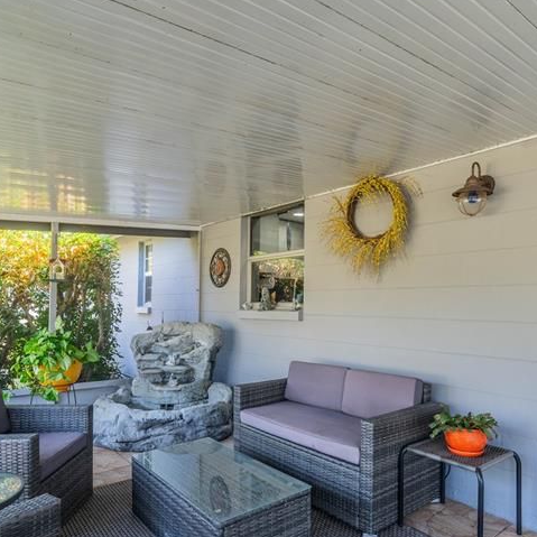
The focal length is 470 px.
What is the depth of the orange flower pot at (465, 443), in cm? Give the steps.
Opposite edges: (443, 441), (487, 443)
Real size ≈ 25.2 cm
Size in the image = √((487 - 443)² + (443 - 441)²) = 44 px
Depth = focal length × real size / size in the image = 470 × 25.2 / 44 = 269.2 cm
